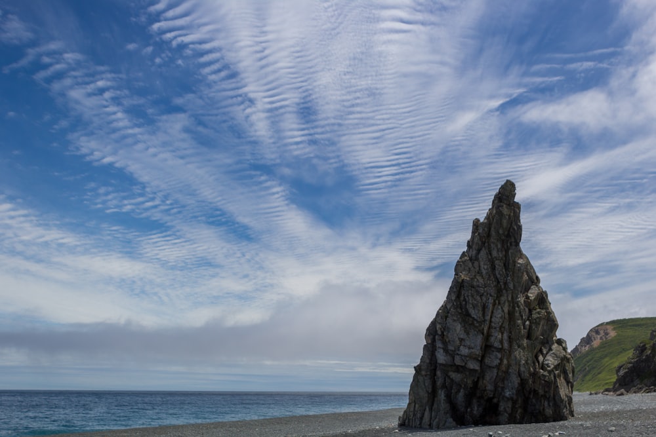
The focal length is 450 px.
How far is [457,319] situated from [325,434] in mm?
17155

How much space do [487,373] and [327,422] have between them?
102 ft

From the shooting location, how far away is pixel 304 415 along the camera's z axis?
79062 mm

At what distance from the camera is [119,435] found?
49.0 meters

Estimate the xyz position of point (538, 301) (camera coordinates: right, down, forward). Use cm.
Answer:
(2078, 815, 4425)

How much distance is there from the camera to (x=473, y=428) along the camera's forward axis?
35.0 m

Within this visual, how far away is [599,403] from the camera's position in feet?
203

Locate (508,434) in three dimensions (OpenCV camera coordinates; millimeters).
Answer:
(11609, 13864, 28844)

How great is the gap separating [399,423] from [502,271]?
17928mm

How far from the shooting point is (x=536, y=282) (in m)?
45.3

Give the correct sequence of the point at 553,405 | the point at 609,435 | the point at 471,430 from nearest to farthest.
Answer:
the point at 609,435, the point at 471,430, the point at 553,405

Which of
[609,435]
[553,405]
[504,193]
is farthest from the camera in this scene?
[504,193]

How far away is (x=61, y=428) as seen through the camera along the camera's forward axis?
206ft

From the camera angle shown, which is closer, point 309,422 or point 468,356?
point 468,356

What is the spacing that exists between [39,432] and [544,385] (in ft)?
200

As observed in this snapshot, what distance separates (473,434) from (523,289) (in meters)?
17.6

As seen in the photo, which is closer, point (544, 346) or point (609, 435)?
point (609, 435)

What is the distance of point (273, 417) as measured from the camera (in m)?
76.4

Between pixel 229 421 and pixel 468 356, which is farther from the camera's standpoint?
pixel 229 421

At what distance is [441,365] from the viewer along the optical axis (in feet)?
138

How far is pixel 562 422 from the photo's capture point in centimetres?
3612

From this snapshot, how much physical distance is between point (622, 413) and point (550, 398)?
5.53m

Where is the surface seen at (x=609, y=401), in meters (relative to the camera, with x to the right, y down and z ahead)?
(40.86, 26.64, 65.12)
